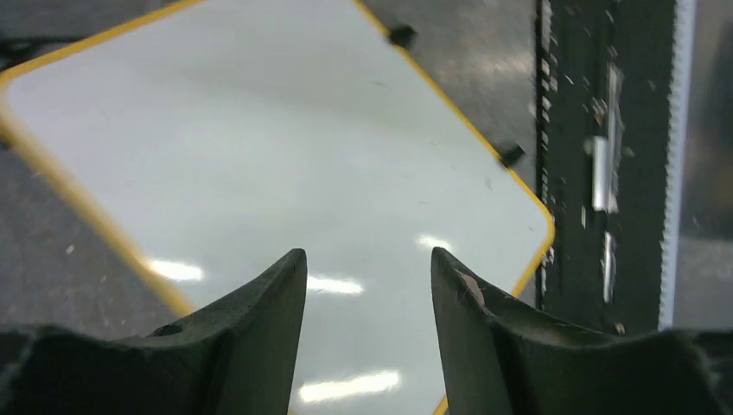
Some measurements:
> To put the yellow strip at (525, 278) dead centre, is aiming the camera a bit more to the right the correct fix?
yes
> Which appears later when sweeping across the photo from right to left, the yellow strip at (525, 278) or the small black clip at (403, 34)?
the small black clip
> Turn the image upside down: which of the yellow strip at (525, 278) or the small black clip at (403, 34) would now appear higher?
the yellow strip
